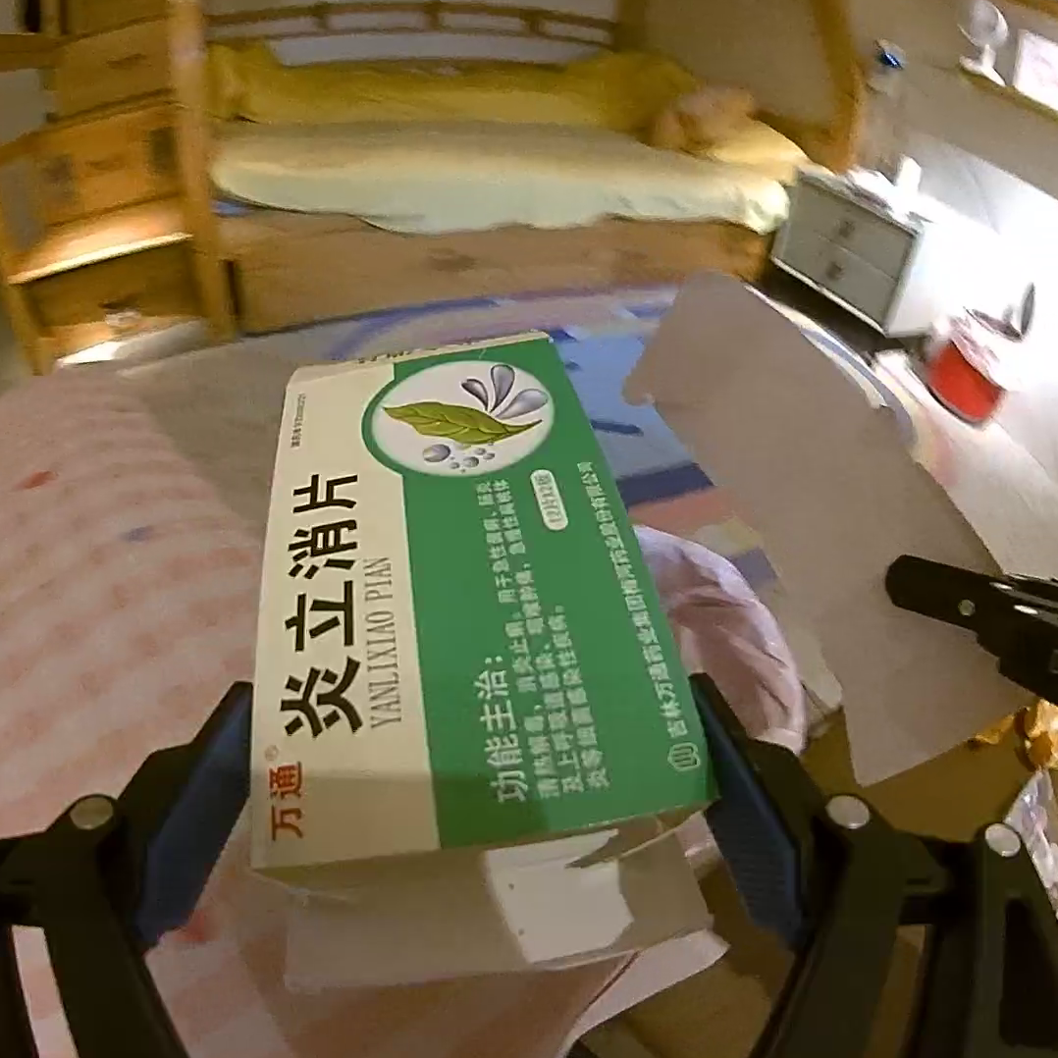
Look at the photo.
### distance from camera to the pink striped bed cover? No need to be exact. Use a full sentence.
Looking through the camera, the pink striped bed cover is about 26 cm away.

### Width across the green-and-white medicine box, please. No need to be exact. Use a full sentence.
The breadth of the green-and-white medicine box is about 7 cm.

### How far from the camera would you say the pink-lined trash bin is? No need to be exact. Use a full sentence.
The camera depth at the pink-lined trash bin is 44 cm.

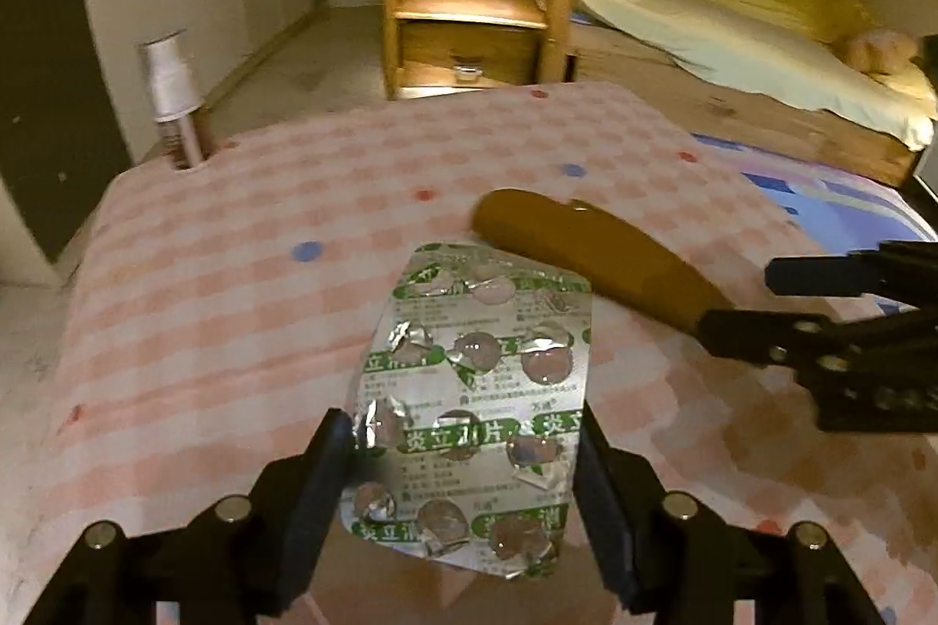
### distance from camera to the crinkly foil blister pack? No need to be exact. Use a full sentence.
Looking through the camera, the crinkly foil blister pack is about 11 cm away.

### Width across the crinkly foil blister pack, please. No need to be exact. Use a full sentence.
The breadth of the crinkly foil blister pack is about 6 cm.

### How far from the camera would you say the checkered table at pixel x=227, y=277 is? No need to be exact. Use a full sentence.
The camera depth at the checkered table is 20 cm.

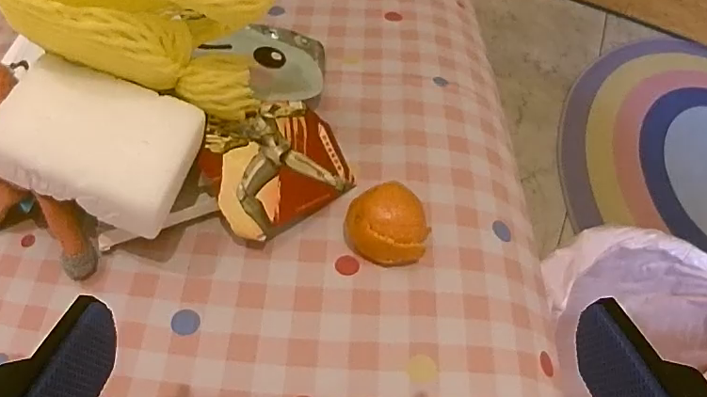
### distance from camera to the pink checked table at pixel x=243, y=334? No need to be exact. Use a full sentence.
Looking through the camera, the pink checked table is about 27 cm away.

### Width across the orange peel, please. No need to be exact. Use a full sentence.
The breadth of the orange peel is about 4 cm.

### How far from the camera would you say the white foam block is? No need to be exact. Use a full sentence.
The camera depth at the white foam block is 26 cm.

